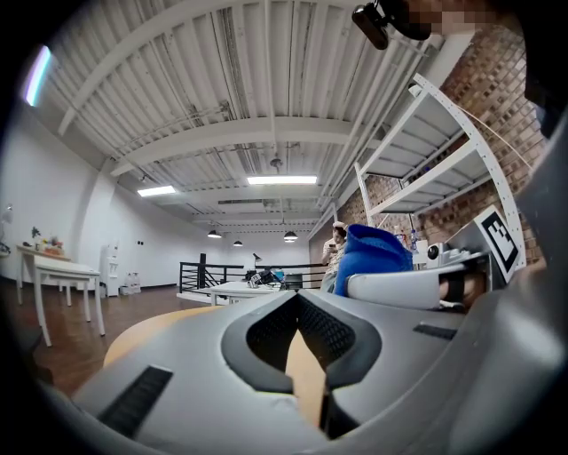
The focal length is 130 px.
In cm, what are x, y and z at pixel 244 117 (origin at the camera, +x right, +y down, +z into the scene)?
(-64.5, -147.9, 151.1)

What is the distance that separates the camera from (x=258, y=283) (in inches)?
58.25

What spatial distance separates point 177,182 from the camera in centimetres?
265.2

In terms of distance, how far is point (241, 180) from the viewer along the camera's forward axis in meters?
2.924

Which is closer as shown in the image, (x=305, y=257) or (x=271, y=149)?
(x=271, y=149)

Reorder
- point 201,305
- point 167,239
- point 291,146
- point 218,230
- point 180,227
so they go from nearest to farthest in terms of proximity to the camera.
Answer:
point 291,146 → point 201,305 → point 167,239 → point 180,227 → point 218,230

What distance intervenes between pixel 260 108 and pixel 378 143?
172.3 centimetres

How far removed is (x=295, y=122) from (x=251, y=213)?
3.201 metres

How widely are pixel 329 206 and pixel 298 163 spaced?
63.48 inches

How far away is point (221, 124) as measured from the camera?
148.0 cm

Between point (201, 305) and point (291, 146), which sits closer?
point (291, 146)

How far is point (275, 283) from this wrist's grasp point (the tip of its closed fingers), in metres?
1.705

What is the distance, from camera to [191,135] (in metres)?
1.439

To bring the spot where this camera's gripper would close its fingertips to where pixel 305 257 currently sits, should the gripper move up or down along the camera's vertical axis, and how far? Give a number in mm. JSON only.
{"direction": "down", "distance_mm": 1060}

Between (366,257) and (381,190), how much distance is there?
2098 millimetres

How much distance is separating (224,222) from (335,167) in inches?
155.89

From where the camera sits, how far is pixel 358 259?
11.5 centimetres

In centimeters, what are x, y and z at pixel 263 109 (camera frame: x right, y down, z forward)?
(-37.0, -151.8, 143.3)

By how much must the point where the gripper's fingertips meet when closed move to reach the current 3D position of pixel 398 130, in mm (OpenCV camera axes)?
(716, -689, 531)

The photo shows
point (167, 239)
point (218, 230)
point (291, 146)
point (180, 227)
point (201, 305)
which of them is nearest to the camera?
point (291, 146)

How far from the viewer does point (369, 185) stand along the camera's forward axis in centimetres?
199.6

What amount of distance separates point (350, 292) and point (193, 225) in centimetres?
533.2

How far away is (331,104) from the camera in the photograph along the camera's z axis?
1.350 m

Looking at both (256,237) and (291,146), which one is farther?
(256,237)

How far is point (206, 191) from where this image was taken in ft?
10.090

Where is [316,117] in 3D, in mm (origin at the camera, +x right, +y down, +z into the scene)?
(343, -1461, 1533)

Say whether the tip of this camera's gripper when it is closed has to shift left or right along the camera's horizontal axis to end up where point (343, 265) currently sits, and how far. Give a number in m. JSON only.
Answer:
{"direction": "right", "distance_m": 0.041}
